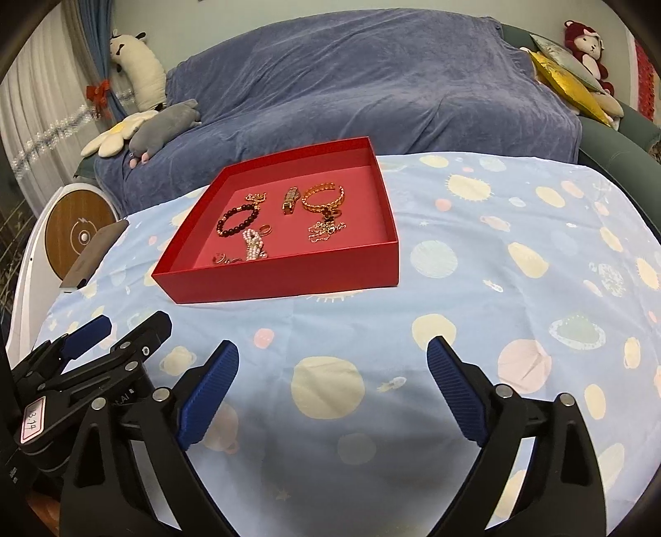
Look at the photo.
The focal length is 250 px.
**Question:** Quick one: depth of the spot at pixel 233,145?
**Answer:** 78.3cm

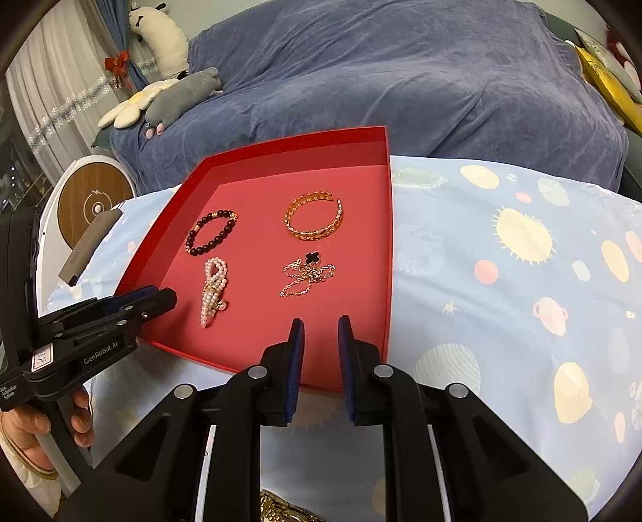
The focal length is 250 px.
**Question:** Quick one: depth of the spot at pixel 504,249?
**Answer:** 16.3cm

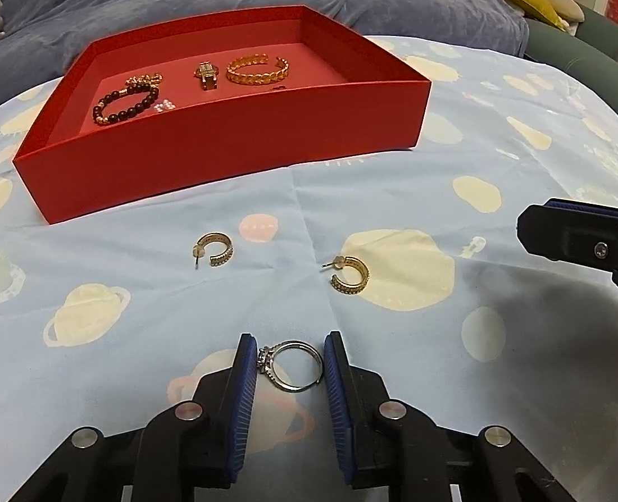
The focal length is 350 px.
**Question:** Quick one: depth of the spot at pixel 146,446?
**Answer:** 6.0cm

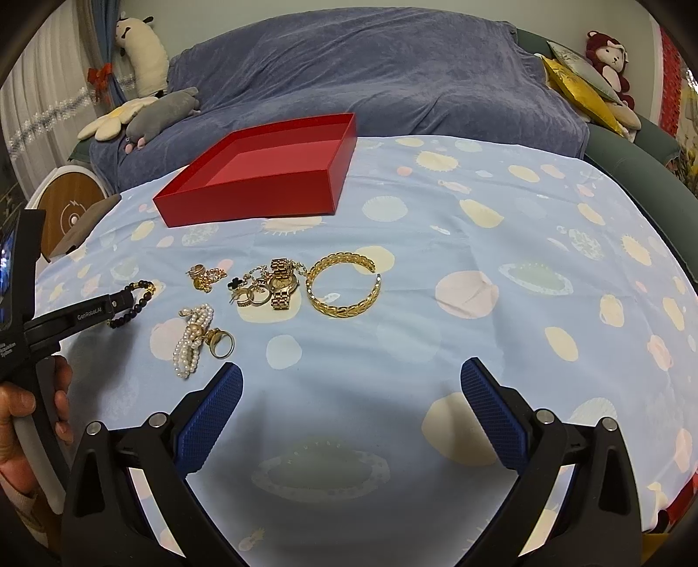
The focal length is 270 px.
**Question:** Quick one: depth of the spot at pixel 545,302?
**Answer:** 16.9cm

